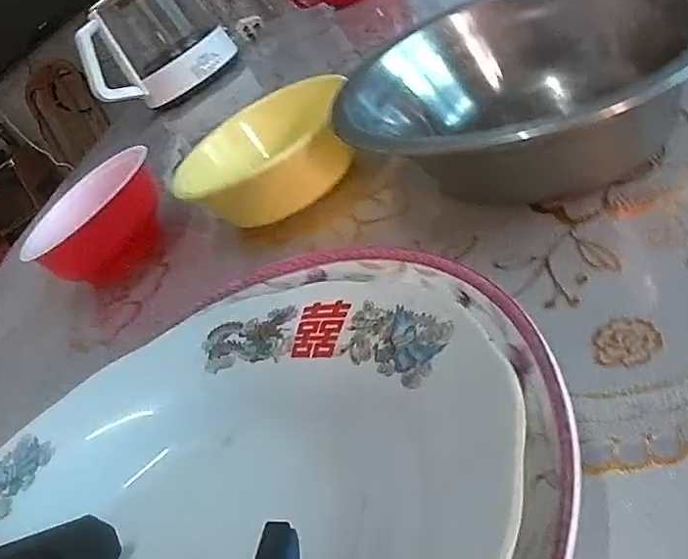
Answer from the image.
Q: What's the 3D distance point 40,90 to point 68,498?
A: 118.9 centimeters
B: 251.8 centimeters
A: B
Q: How far from the camera would you say point 290,197 is?
A: 47.0 centimeters
B: 30.1 centimeters
A: B
Q: How far off is point 290,197 from point 368,233?
A: 5.1 centimeters
B: 2.2 centimeters
C: 1.4 centimeters
D: 3.3 centimeters
A: A
Q: Where along the depth axis is point 668,247, counting from the camera?
A: 26.7 centimeters
B: 18.4 centimeters
A: B
